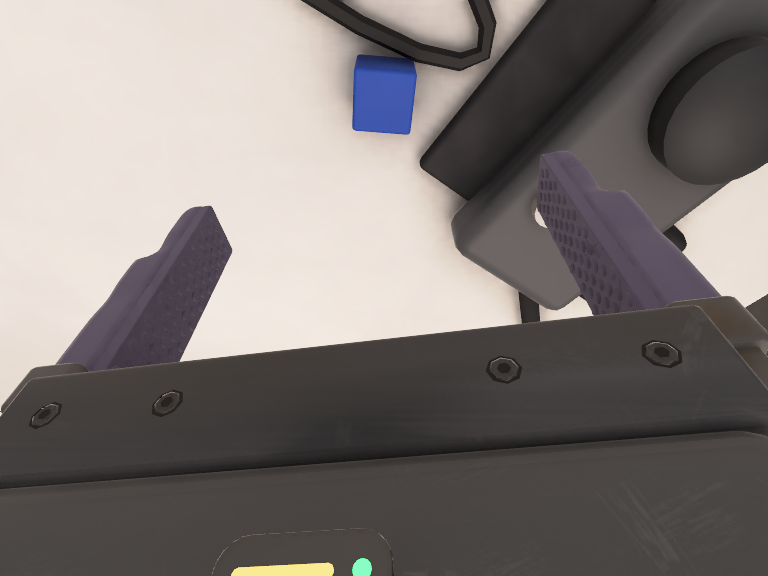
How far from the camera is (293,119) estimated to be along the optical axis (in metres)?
0.278

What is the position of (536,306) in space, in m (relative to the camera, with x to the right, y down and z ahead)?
(0.127, 0.015, 0.359)

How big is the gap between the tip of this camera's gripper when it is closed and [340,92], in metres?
0.152

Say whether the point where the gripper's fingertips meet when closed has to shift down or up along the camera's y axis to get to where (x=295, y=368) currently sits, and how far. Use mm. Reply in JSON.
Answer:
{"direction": "down", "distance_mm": 41}

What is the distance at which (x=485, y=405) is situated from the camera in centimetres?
5.6

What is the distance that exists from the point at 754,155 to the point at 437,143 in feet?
0.549

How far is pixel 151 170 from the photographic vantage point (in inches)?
11.84

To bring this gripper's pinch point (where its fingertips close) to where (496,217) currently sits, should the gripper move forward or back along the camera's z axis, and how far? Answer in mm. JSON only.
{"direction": "forward", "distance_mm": 125}

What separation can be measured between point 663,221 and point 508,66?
139mm

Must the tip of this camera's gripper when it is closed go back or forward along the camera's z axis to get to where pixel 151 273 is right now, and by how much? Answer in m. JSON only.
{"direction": "back", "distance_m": 0.031}

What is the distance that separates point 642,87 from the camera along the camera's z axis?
224 millimetres

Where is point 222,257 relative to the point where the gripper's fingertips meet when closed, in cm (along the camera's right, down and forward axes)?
(-5.4, 1.8, 0.3)

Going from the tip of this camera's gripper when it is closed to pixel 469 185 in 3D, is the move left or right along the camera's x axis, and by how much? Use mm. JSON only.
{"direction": "right", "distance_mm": 62}

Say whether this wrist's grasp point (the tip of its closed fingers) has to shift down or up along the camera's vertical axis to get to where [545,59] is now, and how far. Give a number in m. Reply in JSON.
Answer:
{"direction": "up", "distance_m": 0.102}

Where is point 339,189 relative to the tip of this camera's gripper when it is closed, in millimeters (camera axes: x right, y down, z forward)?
(-29, -42, 160)

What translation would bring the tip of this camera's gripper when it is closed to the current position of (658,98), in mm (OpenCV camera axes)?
(148, -71, 77)

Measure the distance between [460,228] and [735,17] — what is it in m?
0.170

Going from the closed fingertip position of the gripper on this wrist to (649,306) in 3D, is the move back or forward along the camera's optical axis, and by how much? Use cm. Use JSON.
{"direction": "back", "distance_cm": 6.9}

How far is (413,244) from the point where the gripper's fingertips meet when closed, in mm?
192

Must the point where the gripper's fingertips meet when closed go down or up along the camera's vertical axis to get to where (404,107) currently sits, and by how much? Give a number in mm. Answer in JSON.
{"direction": "up", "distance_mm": 72}
